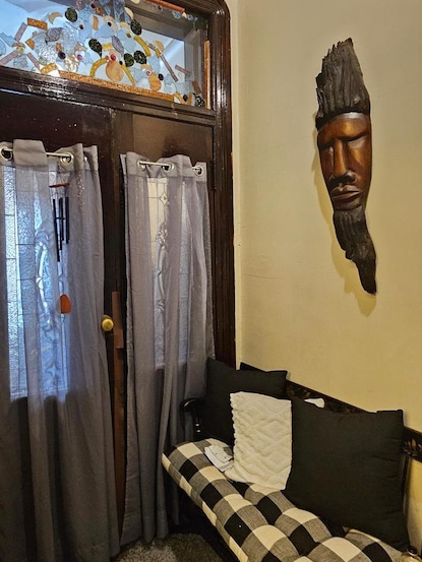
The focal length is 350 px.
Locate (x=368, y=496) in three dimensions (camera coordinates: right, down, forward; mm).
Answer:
(541, 747, 1349)

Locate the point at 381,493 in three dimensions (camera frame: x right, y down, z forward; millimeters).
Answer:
(584, 732, 1345)

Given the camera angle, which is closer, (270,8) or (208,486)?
(208,486)

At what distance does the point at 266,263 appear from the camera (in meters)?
1.97

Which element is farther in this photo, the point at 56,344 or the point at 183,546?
the point at 183,546

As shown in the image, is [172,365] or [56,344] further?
[172,365]

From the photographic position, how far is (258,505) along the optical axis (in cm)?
147

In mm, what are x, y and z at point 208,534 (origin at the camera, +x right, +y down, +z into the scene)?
(-24, 1291, 1915)

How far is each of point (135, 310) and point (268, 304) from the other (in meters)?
0.73

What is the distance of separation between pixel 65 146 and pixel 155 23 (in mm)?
961

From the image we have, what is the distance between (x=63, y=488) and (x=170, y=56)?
2249 mm

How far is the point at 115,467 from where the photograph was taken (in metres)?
1.75

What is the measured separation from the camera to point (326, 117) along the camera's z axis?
152 centimetres

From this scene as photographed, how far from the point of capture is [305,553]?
126cm

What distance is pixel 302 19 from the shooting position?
1.66m

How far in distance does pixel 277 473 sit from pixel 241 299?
0.92 m

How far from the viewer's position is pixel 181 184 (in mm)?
1808

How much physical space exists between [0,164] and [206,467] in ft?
5.17

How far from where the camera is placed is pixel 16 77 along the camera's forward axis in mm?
1383

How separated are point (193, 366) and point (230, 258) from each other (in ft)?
2.13

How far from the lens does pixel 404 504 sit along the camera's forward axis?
4.69ft
